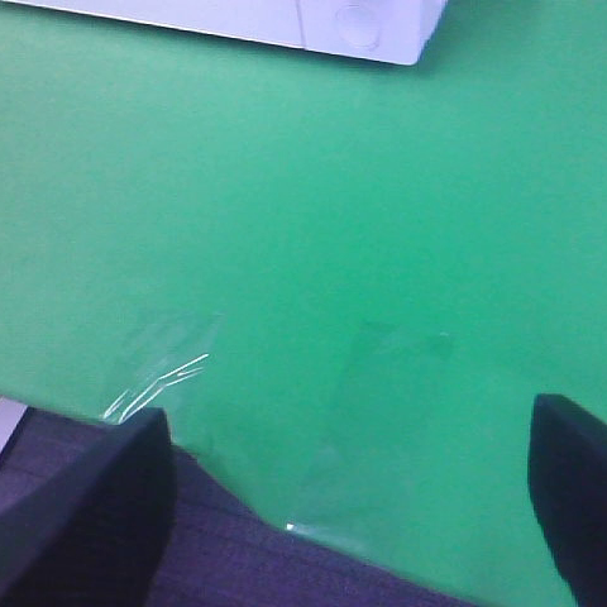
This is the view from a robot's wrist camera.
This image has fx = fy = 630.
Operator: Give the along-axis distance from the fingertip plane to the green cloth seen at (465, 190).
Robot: Around 12.6 inches.
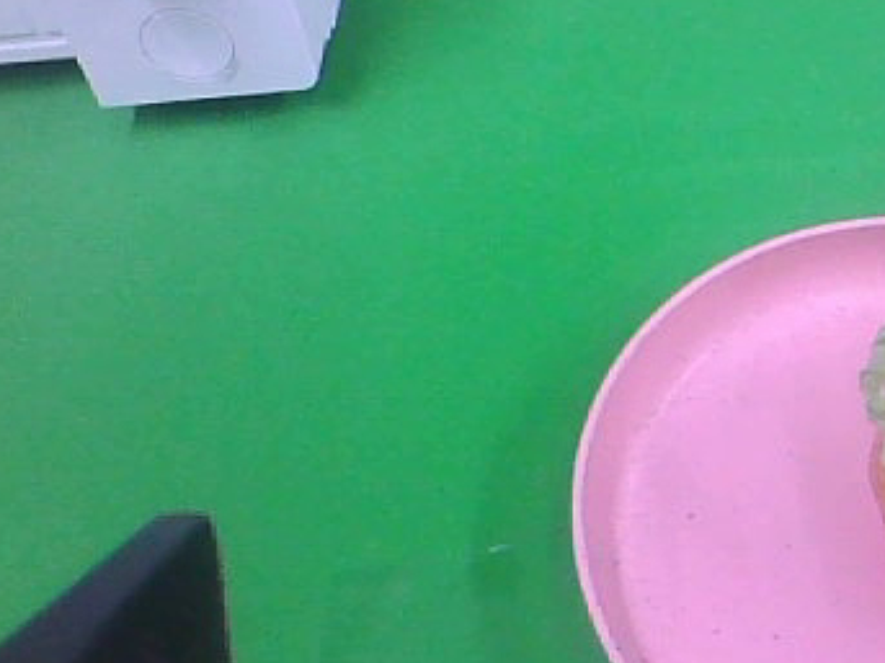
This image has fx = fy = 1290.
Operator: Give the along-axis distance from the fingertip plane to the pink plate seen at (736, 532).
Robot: Around 9.0 inches.
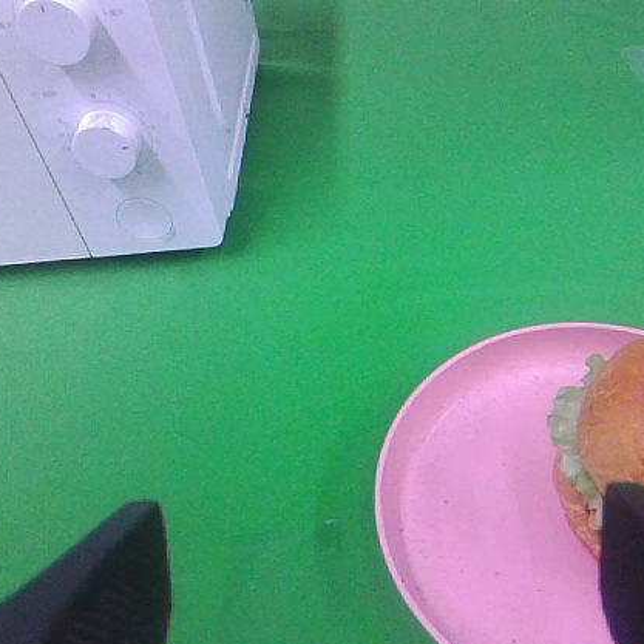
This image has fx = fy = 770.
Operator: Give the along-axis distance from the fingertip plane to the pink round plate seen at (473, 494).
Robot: Around 9.3 inches.
